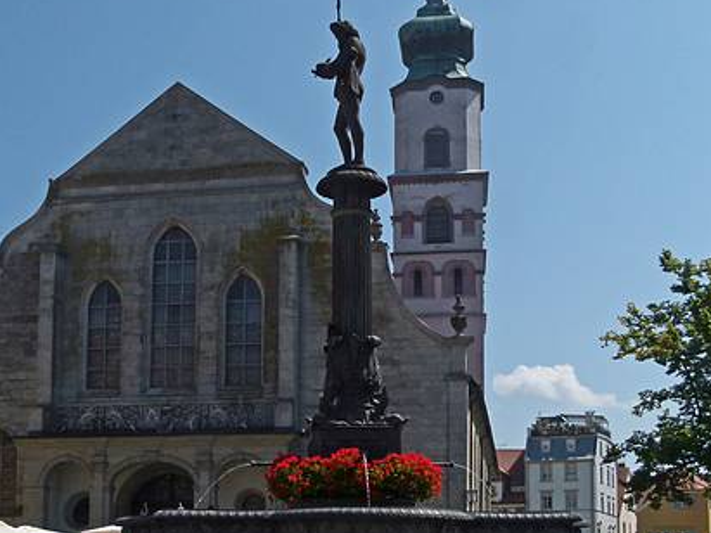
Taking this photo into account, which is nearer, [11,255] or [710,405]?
[710,405]

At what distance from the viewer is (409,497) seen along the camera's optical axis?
19.0 metres

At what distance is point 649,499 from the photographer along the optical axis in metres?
39.8

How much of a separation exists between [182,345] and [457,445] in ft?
29.3

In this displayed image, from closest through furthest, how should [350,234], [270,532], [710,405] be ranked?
[270,532] < [350,234] < [710,405]

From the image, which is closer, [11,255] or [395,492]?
[395,492]

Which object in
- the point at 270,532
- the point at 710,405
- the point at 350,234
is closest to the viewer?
the point at 270,532

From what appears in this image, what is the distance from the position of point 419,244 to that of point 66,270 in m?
35.6

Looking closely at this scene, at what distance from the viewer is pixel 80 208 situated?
46.5 meters

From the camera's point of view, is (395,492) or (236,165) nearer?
(395,492)

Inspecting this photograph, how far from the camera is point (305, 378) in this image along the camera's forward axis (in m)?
43.5

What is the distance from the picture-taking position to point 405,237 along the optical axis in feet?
262

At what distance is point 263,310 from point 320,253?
2.43 m

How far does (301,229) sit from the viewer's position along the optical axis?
4498 centimetres

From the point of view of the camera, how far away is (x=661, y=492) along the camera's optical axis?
39.4m

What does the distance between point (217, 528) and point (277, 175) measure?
28383 millimetres

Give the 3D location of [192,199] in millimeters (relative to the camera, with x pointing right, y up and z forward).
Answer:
(-5022, 2056, 45732)

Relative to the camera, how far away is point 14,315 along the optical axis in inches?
1818

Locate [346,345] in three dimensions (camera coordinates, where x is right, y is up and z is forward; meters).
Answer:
(-0.12, -1.10, 20.81)

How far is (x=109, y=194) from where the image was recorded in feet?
152

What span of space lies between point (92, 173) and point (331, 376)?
27.5 meters

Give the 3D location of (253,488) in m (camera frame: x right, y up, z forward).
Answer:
(-2.99, -6.52, 43.46)

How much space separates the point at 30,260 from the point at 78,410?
209 inches
